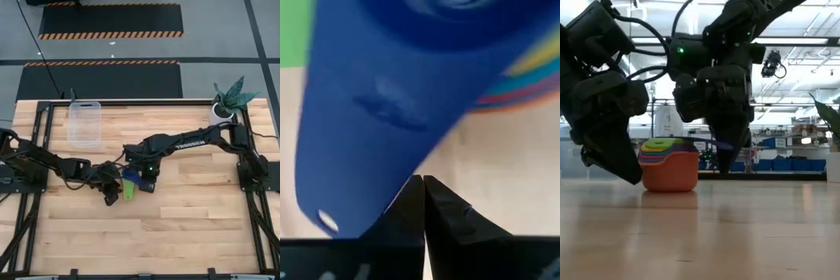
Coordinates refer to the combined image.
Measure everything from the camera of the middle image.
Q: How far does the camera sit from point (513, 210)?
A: 132 mm.
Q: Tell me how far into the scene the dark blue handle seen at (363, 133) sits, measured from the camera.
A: 141 mm.
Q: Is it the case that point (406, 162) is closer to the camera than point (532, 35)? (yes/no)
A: No.
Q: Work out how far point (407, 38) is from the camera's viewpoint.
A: 119 mm.
